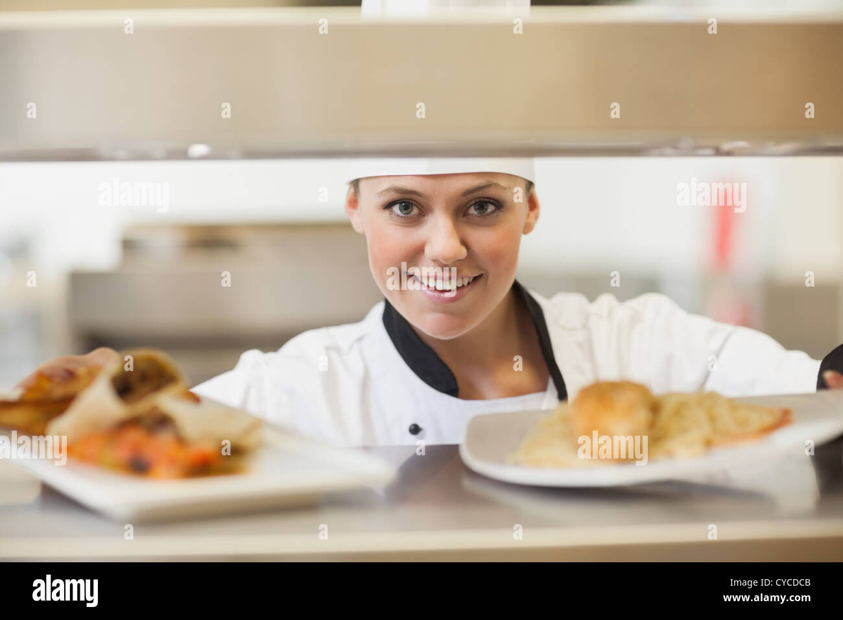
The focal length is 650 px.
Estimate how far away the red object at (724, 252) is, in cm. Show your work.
Endpoints: (720, 182), (732, 324)
Physical span ≈ 36.2 cm
Apparent span = √((732 - 720)² + (324 - 182)²) = 143 px
Depth = focal length × physical span / apparent span = 650 × 36.2 / 143 = 164.5 cm
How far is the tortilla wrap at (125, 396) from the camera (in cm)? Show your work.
Endpoints: (46, 431), (176, 366)
Physical span ≈ 11.2 cm
Apparent span = √((176 - 46)² + (431 - 366)²) = 145 px
Depth = focal length × physical span / apparent span = 650 × 11.2 / 145 = 50.2 cm
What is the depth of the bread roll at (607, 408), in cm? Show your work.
Endpoints: (569, 410), (654, 407)
Physical span ≈ 6.6 cm
Apparent span = √((654 - 569)² + (410 - 407)²) = 85 px
Depth = focal length × physical span / apparent span = 650 × 6.6 / 85 = 50.5 cm
